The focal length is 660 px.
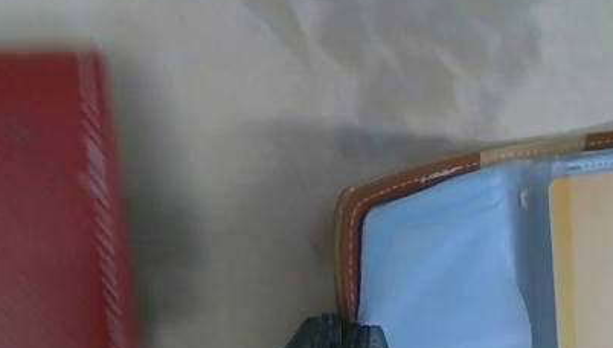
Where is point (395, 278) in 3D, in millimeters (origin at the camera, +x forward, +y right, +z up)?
(161, 22, -26)

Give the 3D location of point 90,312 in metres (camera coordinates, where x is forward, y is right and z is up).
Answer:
(0.127, -0.040, -0.026)

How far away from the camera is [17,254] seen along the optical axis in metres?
0.124

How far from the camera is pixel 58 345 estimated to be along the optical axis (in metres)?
0.125

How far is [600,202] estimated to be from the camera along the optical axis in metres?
0.174

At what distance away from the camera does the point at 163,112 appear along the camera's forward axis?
0.162m

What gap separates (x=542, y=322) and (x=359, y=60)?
0.087 meters

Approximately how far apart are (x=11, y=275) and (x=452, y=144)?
11.4 centimetres

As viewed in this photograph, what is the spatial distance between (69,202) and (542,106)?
13.2cm

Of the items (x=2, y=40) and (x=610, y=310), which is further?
(x=610, y=310)

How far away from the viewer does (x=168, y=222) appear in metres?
0.162

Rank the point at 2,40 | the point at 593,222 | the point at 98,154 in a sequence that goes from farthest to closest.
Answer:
the point at 593,222 → the point at 2,40 → the point at 98,154

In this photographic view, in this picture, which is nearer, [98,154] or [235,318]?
[98,154]

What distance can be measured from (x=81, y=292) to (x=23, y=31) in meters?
0.063

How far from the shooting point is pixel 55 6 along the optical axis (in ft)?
0.509

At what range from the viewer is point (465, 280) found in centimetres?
16.8

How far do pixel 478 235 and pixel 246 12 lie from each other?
0.081 metres

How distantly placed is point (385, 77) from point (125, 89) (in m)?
0.065

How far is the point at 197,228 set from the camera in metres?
0.164

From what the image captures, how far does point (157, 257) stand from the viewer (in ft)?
0.531

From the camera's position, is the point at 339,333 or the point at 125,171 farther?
the point at 125,171

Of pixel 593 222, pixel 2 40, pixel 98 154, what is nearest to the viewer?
pixel 98 154

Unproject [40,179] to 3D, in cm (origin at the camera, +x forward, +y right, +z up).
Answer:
(12.7, -4.9, -0.1)
